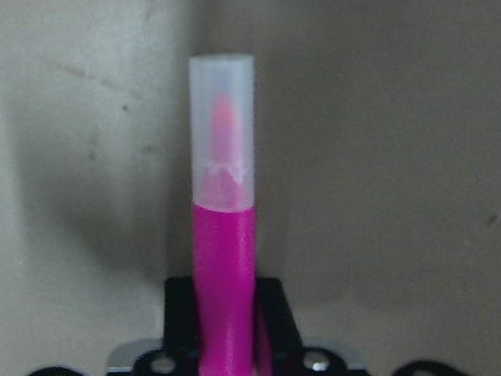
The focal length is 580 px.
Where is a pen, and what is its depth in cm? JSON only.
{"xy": [222, 159], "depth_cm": 13.4}
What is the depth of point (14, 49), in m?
0.14
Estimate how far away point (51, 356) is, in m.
0.16
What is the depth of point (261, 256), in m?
0.15
